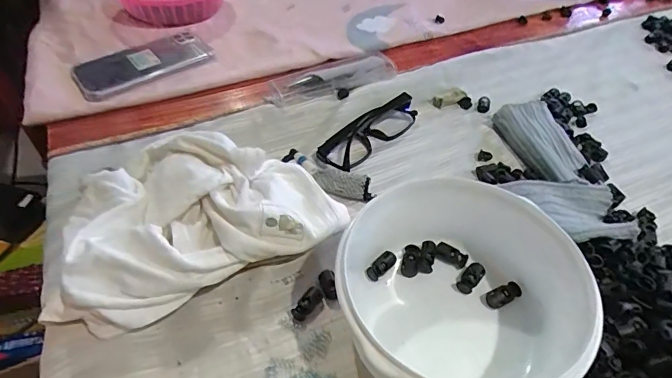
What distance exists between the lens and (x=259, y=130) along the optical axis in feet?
1.60

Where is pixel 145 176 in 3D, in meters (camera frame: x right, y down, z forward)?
(-0.174, -0.012, 0.395)

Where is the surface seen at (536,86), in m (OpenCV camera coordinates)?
(0.257, -0.131, 0.554)

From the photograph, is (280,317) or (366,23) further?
(366,23)

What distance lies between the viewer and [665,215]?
15.98 inches

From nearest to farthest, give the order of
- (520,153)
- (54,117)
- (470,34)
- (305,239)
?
1. (305,239)
2. (520,153)
3. (54,117)
4. (470,34)

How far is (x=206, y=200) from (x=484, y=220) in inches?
8.90

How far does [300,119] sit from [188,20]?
1.152ft

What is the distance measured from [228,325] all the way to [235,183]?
4.49 inches

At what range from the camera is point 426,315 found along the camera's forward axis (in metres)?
0.34

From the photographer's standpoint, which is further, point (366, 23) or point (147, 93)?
point (366, 23)

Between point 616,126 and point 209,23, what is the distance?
60.7 centimetres

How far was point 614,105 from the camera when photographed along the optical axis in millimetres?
523

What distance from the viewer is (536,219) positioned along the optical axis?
32.0 cm

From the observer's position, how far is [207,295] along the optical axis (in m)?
0.35

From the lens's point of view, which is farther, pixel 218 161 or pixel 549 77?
pixel 549 77

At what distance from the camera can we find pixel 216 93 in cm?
55.3

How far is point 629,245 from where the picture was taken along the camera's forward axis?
0.36m

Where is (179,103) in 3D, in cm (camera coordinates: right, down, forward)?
(-20.3, -11.1, 56.0)

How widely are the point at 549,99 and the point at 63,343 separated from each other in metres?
0.54

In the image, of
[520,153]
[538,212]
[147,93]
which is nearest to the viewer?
[538,212]

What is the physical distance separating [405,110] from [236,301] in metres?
0.29

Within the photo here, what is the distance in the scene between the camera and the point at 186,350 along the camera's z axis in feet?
1.03
